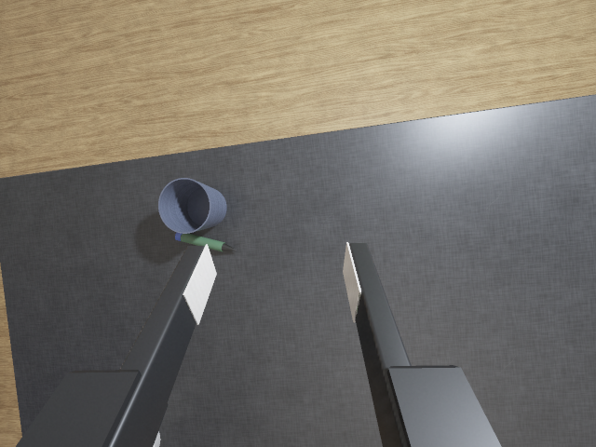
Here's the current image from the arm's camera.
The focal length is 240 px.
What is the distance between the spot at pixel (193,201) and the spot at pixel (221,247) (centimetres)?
10
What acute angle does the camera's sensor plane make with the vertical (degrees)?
84
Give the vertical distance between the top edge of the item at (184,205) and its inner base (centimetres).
7
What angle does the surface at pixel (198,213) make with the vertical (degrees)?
90
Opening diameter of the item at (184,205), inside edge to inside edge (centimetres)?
8
